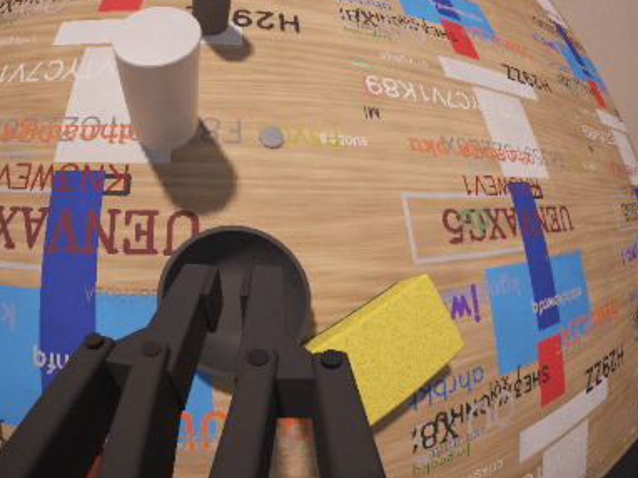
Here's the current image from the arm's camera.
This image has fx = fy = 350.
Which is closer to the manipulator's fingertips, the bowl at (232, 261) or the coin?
The bowl
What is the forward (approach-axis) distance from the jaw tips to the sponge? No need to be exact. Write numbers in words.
Forty-seven millimetres
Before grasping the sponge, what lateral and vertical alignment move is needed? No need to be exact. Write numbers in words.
Seventy-five millimetres right; seventy-four millimetres down
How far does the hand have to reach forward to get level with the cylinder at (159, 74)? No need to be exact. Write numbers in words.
Seventy-six millimetres
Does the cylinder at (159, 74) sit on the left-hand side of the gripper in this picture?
Yes
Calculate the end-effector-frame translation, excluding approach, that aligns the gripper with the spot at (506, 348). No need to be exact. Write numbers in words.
One hundred ninety-eight millimetres right; one hundred thirty-seven millimetres down
